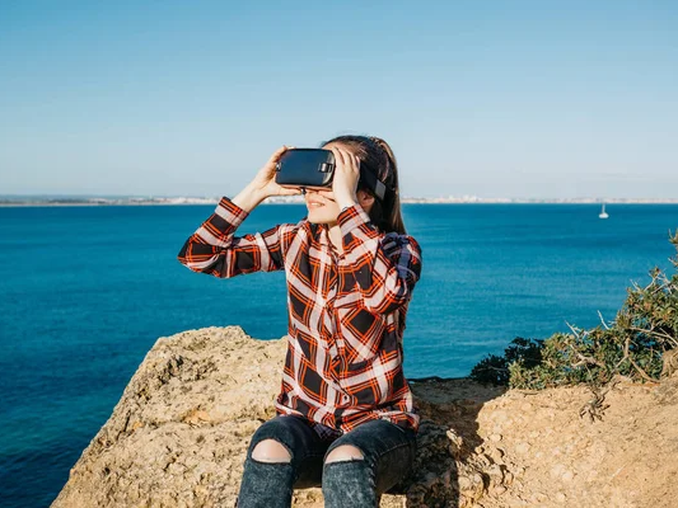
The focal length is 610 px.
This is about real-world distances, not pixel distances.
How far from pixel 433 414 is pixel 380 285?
7.05ft

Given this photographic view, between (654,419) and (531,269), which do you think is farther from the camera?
(531,269)

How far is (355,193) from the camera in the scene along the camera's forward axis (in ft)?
9.59

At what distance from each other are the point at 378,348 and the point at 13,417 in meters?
16.4

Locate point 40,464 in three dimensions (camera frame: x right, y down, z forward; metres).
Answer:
(-6.47, 4.55, 13.23)

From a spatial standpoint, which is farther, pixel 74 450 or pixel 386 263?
pixel 74 450

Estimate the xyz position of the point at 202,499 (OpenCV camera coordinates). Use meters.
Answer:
(-0.80, 1.44, 3.58)

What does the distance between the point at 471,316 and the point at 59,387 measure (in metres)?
18.4

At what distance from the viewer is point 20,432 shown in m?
15.1

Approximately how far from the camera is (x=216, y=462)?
3.81 m

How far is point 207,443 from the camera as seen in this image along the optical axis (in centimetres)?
401

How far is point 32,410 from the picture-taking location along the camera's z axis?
660 inches

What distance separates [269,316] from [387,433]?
92.9 feet

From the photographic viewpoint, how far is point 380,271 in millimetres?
2737

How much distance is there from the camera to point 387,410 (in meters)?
2.91

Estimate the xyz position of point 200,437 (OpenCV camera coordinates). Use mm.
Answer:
(-928, 1230, 4099)

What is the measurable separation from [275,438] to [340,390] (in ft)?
1.38

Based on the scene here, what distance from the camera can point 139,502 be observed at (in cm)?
370

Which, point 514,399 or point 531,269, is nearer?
point 514,399

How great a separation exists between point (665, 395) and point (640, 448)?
73 cm

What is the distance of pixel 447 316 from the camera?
1162 inches

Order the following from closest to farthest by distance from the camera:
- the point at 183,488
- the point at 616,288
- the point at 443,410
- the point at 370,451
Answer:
the point at 370,451
the point at 183,488
the point at 443,410
the point at 616,288

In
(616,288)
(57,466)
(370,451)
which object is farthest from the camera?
(616,288)
